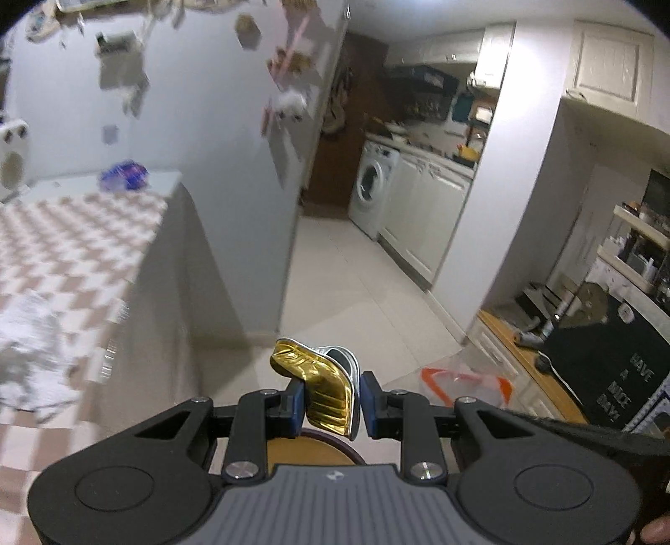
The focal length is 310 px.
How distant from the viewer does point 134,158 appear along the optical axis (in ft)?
2.514

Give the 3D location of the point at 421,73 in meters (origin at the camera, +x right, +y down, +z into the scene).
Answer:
(0.739, -1.992, 2.061)

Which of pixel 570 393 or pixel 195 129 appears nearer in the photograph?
pixel 195 129

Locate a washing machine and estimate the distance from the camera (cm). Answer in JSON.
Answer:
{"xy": [372, 188], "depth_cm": 264.5}

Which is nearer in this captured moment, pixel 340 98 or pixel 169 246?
pixel 169 246

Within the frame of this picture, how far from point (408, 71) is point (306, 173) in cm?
212.7

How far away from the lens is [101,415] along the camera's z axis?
20.0cm

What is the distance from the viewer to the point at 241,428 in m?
0.079

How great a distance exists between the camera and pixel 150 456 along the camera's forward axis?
5.8 centimetres

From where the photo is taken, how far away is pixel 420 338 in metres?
1.697

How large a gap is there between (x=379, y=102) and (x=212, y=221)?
267.2cm

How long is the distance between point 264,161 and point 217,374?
32.34 inches

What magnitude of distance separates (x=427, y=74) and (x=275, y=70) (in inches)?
81.15

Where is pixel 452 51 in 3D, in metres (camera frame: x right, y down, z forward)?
(0.870, -1.890, 1.621)

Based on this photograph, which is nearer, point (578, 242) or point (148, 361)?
point (148, 361)

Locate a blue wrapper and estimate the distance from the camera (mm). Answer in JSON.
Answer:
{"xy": [123, 174], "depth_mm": 577}

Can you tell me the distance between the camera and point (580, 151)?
1.122 m

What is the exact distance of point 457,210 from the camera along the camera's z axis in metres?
1.744

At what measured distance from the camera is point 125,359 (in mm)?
296
